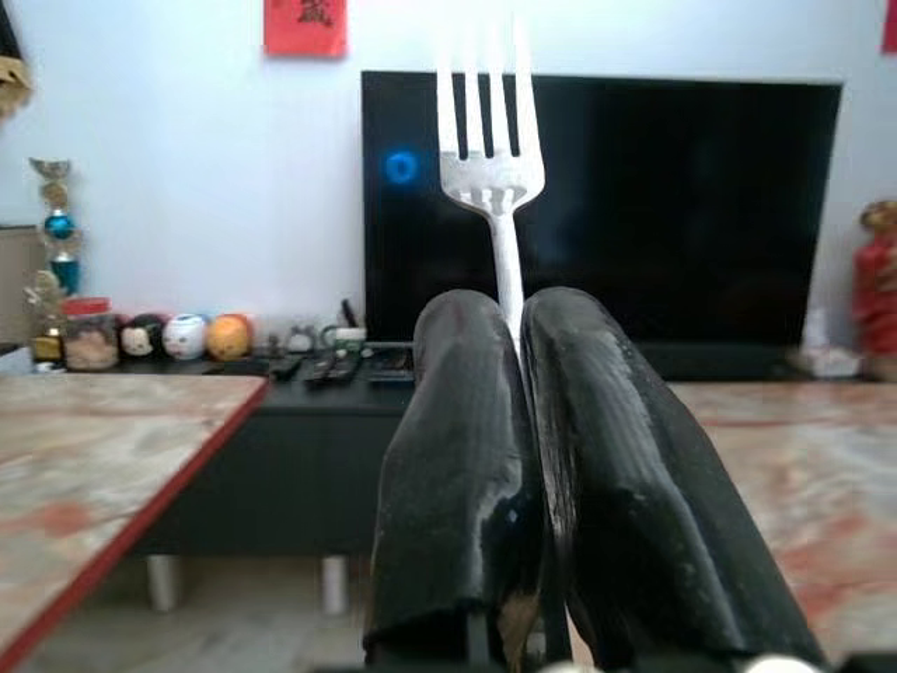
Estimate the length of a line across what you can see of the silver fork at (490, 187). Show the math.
Physical size ≈ 2.2 cm
Endpoints: (446, 193), (543, 181)
Size in the image = √((543 − 446)² + (193 − 181)²) = 98 px
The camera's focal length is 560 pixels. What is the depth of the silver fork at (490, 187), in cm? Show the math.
Depth = focal length × physical size ÷ size in the image = 560 × 2.2 ÷ 98 = 12.6 cm
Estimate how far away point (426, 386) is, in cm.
7.0
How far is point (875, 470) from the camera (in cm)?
55.5
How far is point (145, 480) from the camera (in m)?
0.502
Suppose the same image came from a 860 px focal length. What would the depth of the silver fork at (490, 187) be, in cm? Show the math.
Depth = focal length × physical size ÷ size in the image = 860 × 2.2 ÷ 98 = 19.3 cm
